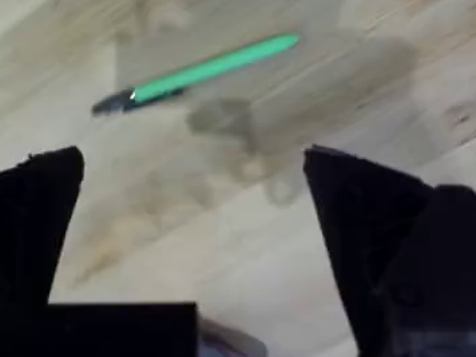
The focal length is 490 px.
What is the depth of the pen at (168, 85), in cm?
33.2
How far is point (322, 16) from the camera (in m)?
0.31
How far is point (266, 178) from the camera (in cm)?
34.1
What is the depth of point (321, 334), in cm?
36.4
